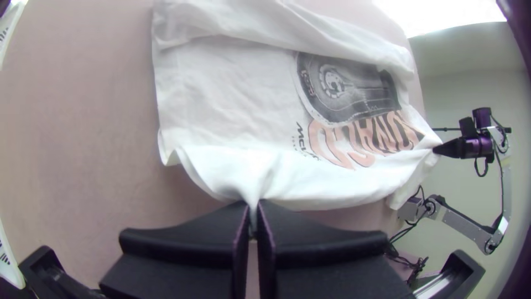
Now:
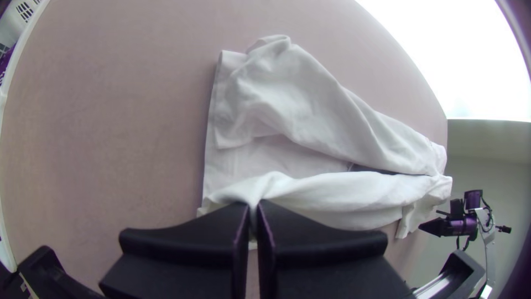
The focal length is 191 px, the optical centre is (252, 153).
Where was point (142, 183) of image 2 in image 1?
[106, 103]
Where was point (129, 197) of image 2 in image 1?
[97, 120]
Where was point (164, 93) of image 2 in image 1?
[116, 34]
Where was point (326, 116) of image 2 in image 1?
[247, 8]
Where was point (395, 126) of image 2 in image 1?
[333, 22]
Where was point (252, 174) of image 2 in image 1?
[196, 66]
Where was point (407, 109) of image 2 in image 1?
[347, 14]
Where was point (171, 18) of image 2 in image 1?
out of view
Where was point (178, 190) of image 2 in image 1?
[136, 98]
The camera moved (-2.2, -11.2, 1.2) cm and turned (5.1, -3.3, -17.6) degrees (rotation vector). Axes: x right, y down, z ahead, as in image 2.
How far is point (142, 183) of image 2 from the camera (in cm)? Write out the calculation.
Same point in image 1: (106, 103)
Lens distortion: too large to triangulate
Depth ≈ 16.1 cm
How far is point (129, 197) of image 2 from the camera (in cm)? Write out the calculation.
Same point in image 1: (97, 120)
Lens distortion: too large to triangulate
Depth ≈ 15.6 cm
